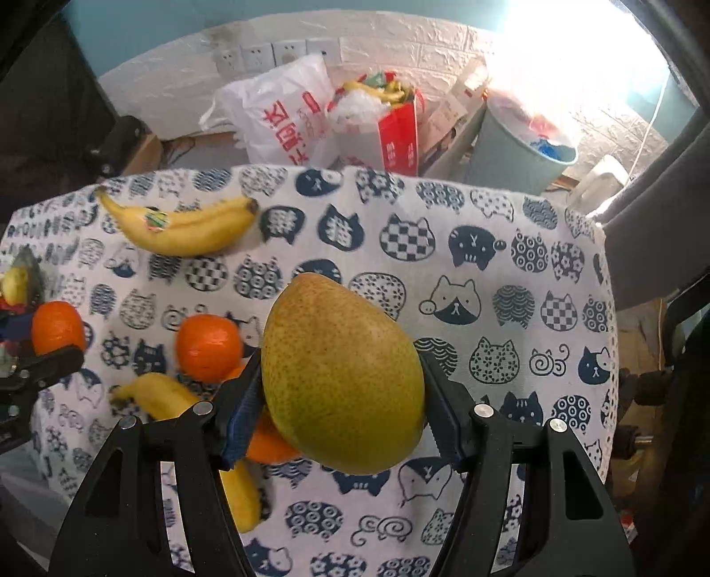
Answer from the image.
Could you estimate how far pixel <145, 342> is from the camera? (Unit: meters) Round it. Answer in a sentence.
Seen from the camera, pixel <145, 342> lies at a depth of 0.19 m.
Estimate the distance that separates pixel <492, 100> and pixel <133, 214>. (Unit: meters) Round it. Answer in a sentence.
A straight line from pixel <492, 100> to pixel <133, 214> would be 0.63 m long.
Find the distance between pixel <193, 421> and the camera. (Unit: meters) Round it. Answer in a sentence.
In camera coordinates, pixel <193, 421> has a depth of 0.07 m.
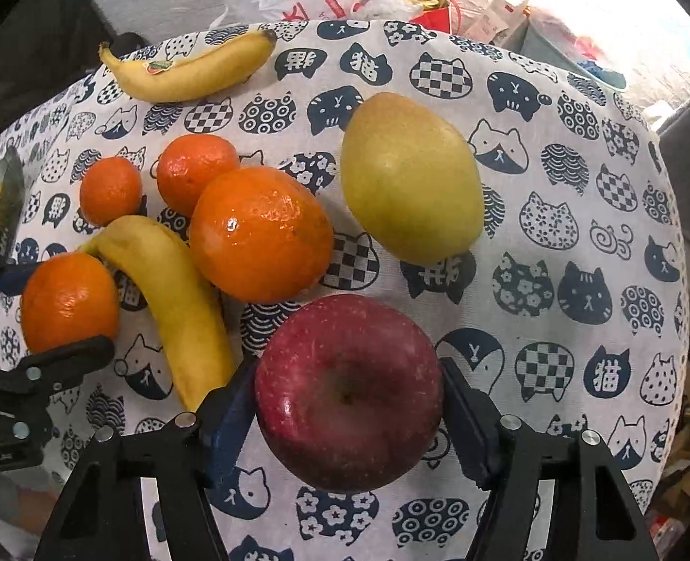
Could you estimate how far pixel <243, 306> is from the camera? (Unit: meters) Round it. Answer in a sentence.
Seen from the camera, pixel <243, 306> lies at a depth of 0.15 m.
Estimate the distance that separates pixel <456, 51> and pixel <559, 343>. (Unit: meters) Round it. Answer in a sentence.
A straight line from pixel <456, 51> to pixel <559, 343> would be 0.20 m long.
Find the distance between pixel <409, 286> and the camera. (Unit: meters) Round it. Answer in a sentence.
In camera coordinates, pixel <409, 286> has a depth of 0.15 m.
